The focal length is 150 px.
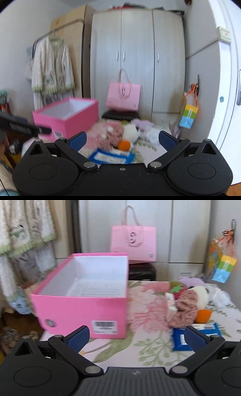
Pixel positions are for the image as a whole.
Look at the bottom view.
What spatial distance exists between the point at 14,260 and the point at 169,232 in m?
1.493

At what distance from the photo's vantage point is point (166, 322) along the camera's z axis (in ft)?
1.183

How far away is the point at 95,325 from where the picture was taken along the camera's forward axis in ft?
0.973

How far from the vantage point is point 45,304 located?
0.277 metres

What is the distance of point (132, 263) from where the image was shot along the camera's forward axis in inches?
40.19

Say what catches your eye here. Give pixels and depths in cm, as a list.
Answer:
- blue packet (178, 341): 28.3 cm
- floral-covered table (149, 342): 30.9 cm
- coloured gift bag (222, 265): 72.3 cm
- white plush (203, 294): 34.5 cm
- pink knitted cloth (184, 306): 32.5 cm
- orange ball (203, 315): 31.6 cm

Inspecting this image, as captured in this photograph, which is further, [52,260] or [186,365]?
[52,260]

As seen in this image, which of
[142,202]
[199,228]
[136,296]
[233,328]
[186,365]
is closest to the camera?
[186,365]

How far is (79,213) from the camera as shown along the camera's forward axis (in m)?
0.946

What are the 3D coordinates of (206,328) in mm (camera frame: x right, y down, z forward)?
(200, 74, 300)

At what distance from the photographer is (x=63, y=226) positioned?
109.4cm

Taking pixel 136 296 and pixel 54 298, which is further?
pixel 136 296

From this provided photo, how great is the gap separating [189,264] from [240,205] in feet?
2.286

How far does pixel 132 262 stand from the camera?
3.312 ft

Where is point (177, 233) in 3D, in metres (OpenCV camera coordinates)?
(0.438, -0.511, 1.023)

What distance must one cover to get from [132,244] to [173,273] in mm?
477

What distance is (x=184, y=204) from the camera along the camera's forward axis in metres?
0.886

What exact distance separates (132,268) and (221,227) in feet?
2.519
